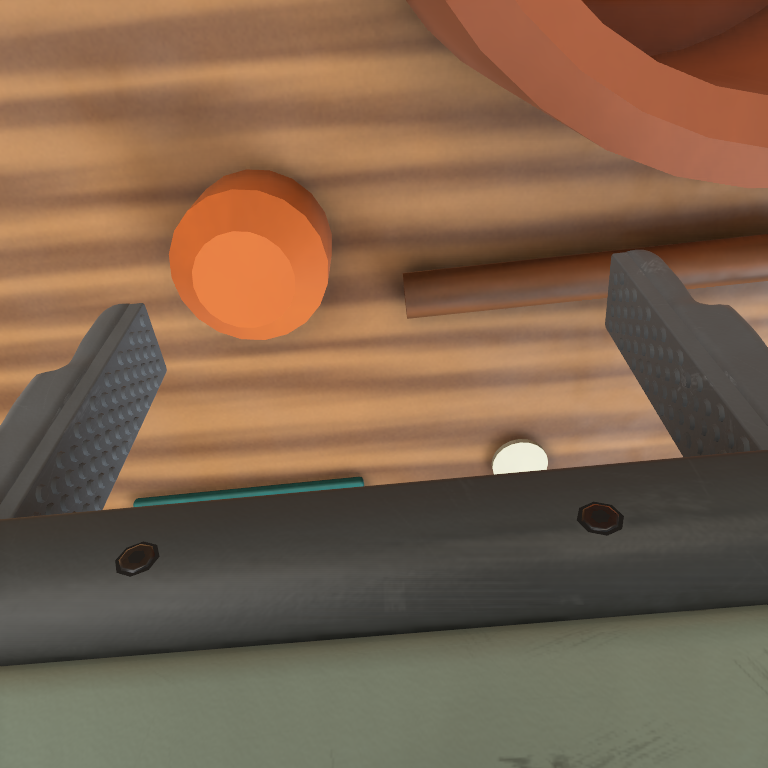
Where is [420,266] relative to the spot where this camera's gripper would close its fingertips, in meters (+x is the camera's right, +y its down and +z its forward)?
(0.017, -0.034, 0.124)

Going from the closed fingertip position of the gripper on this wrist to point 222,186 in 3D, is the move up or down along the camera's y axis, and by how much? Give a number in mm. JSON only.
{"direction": "up", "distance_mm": 56}

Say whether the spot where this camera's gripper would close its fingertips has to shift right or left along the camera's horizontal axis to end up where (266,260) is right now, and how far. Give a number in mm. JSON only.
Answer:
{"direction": "left", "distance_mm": 41}

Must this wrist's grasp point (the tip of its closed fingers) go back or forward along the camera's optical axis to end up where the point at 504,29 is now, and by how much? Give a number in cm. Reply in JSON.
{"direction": "back", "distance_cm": 4.0}

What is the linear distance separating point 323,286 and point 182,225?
0.182 feet

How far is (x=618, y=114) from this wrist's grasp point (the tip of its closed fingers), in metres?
0.068

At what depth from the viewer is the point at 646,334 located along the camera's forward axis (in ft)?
0.446

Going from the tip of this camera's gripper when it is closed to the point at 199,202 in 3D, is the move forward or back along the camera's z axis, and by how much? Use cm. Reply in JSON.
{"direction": "forward", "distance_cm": 7.6}

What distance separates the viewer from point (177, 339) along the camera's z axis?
302 mm

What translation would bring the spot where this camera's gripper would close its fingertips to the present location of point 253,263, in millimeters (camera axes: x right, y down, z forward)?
(-45, -26, 74)

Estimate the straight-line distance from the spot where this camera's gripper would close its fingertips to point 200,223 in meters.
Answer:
0.105

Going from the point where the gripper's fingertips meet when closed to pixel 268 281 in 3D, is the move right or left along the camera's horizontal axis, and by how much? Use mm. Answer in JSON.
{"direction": "left", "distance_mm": 41}

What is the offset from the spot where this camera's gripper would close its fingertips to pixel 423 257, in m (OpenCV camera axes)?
(0.018, -0.037, 0.122)

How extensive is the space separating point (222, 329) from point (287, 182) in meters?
0.063

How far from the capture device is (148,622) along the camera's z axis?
0.216ft

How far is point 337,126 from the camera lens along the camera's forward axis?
0.258m

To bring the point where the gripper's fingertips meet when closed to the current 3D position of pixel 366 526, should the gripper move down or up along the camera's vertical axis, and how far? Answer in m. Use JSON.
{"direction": "down", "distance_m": 0.033}

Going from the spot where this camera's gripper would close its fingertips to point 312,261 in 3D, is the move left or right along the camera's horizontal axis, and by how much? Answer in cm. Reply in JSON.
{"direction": "left", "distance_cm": 2.5}

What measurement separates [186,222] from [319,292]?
2.13 inches

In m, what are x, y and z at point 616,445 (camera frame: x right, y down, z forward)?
(0.118, 0.031, 0.337)
